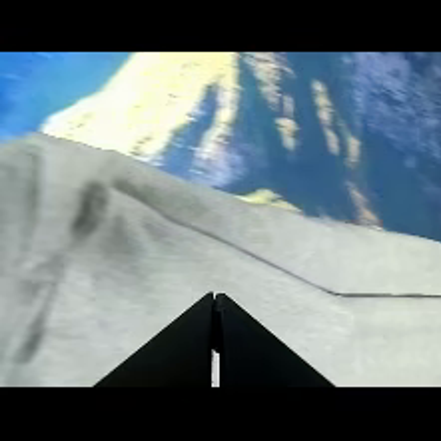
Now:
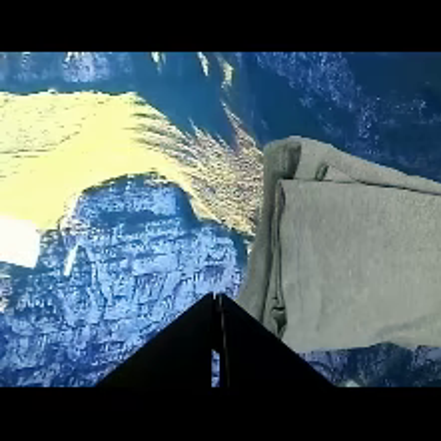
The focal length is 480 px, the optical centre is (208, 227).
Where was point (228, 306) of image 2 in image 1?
on the gripper
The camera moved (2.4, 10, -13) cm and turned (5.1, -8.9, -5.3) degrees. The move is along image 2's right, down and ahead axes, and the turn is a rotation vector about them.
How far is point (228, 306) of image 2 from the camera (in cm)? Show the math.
Match in image 1: it moves with the camera, so can't triangulate
Depth ≈ 15.6 cm
